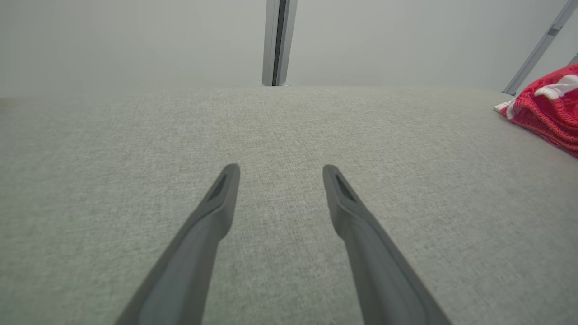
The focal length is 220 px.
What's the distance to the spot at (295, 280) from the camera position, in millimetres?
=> roughly 106 mm
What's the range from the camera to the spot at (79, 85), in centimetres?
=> roughly 46.3 cm
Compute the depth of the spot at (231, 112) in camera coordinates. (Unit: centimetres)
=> roughly 22.2 cm
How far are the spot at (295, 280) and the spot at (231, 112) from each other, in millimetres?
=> roughly 167 mm
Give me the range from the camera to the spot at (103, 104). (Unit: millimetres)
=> roughly 215 mm
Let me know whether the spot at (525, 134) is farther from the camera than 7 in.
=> yes
